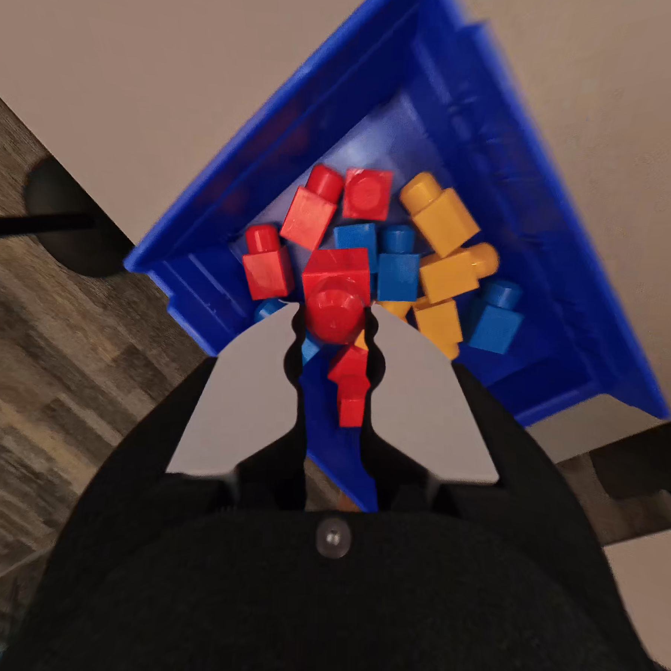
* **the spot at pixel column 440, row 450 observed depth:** 0.07 m
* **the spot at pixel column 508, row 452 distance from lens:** 0.07 m
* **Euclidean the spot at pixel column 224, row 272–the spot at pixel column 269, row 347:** 0.18 m
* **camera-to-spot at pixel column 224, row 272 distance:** 0.25 m
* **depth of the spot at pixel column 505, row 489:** 0.06 m
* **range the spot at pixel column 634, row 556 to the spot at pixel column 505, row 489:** 2.05 m
